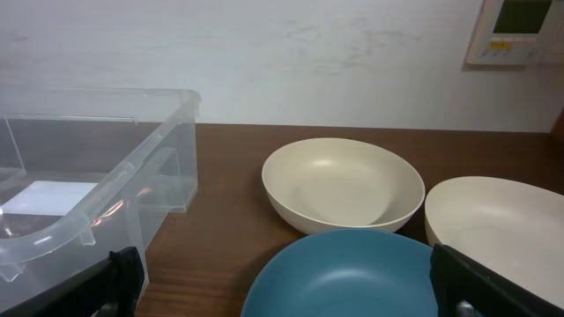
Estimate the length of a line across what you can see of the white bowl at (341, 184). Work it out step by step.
True size ≈ 19.2 cm
Edges: (265, 186), (423, 183)
Size in pixels = sqrt((423 - 265)^2 + (186 - 183)^2) = 158 px
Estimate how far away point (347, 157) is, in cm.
44.6
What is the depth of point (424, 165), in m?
0.482
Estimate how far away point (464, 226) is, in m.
0.345
